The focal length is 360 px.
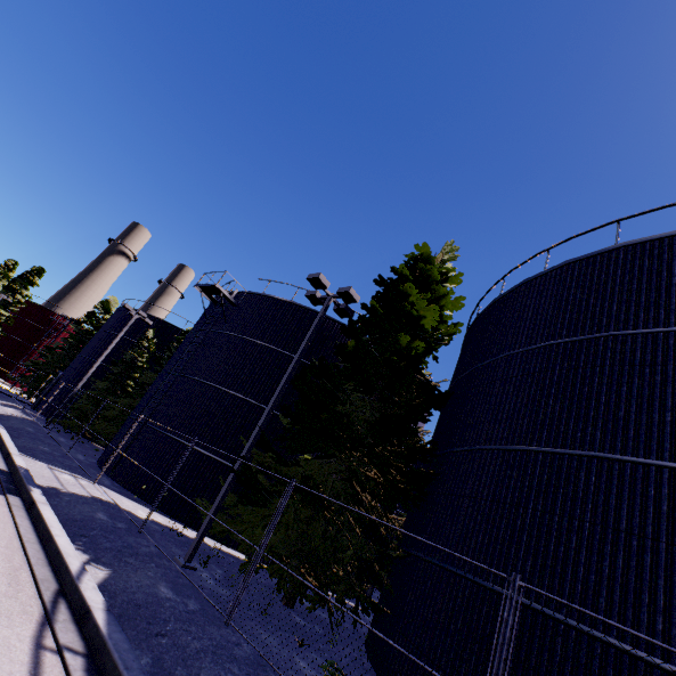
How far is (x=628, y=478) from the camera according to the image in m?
6.98

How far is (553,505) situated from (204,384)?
16420 millimetres

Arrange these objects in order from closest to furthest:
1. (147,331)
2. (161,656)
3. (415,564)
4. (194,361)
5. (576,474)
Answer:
(161,656), (576,474), (415,564), (194,361), (147,331)

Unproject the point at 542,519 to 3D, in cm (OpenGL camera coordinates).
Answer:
(424, -379, -760)

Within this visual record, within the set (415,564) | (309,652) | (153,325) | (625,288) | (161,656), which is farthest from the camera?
(153,325)

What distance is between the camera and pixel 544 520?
756 cm

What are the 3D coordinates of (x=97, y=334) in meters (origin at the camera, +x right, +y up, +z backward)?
(-24.62, 0.32, -36.95)

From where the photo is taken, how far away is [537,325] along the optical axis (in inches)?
429

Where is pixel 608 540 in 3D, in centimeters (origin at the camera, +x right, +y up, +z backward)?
(488, -368, -662)

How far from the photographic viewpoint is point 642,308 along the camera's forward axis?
8.77 metres

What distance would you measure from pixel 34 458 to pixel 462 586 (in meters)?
16.9

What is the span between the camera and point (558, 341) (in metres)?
9.86

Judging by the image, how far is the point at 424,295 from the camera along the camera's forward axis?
53.5 ft

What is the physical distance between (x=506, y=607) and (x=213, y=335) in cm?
1921

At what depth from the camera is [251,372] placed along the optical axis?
62.6 ft

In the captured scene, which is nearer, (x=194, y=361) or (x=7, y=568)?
(x=7, y=568)

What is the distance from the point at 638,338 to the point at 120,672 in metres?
11.1

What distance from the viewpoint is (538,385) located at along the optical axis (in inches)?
377

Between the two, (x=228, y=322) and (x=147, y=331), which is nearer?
(x=228, y=322)

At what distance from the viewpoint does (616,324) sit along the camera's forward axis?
29.4ft

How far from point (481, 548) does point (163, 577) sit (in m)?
7.43

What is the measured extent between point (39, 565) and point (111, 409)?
83.6ft

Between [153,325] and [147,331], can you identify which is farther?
[153,325]
